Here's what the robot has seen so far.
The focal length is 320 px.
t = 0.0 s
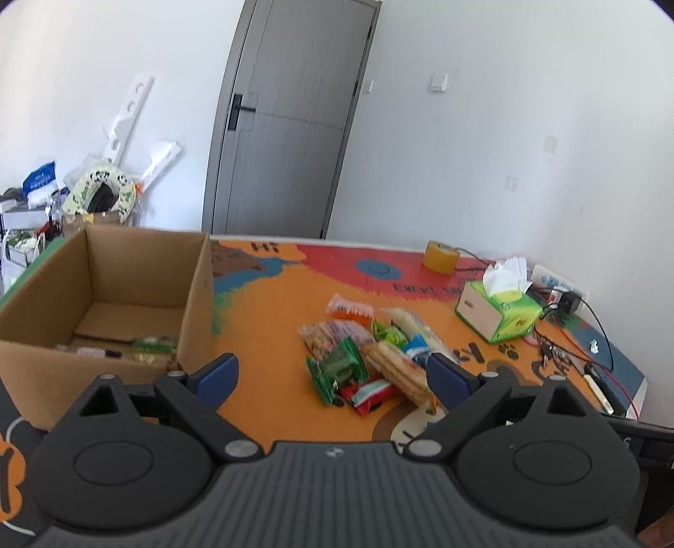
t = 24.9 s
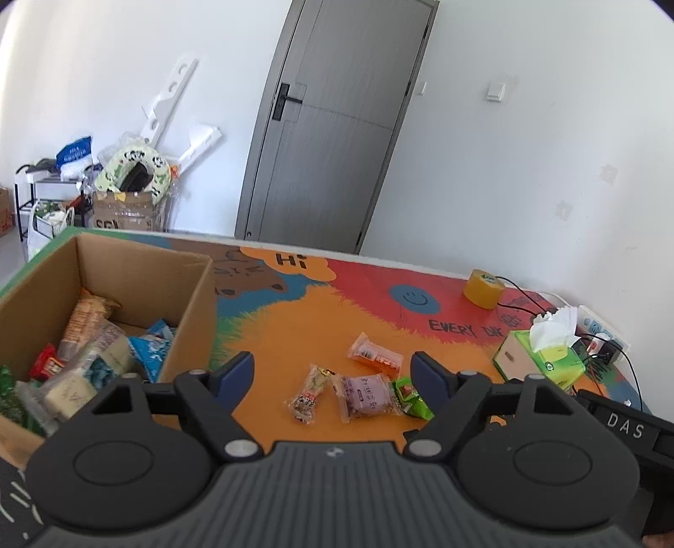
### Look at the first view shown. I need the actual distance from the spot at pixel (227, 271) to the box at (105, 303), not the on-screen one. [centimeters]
20.1 centimetres

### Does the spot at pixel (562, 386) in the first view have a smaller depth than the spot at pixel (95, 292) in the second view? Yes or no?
yes

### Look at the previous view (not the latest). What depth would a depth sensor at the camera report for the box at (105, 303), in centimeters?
30.1 centimetres

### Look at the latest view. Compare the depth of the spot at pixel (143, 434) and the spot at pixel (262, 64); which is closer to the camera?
the spot at pixel (143, 434)

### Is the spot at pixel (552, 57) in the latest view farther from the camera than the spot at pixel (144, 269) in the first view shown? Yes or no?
yes

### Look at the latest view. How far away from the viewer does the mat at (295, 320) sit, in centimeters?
39.2 centimetres

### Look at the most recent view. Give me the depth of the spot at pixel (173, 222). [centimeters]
179.6 centimetres

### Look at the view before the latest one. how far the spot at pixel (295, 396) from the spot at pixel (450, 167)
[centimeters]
115.8 centimetres

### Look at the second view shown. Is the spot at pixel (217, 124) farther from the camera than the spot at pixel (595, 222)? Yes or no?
yes

